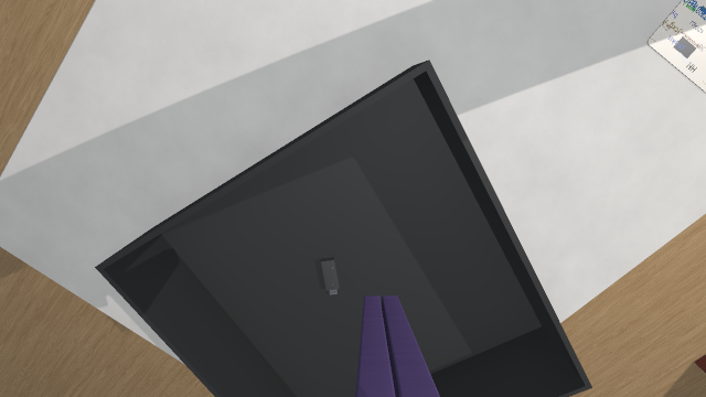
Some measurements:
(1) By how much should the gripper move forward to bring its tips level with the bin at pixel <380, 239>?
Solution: roughly 185 millimeters
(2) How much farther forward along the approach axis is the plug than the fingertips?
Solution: roughly 180 millimeters
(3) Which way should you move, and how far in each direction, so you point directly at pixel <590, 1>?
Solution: right: 177 millimeters; up: 153 millimeters
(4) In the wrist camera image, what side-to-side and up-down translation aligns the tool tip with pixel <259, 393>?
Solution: left: 108 millimeters; down: 213 millimeters
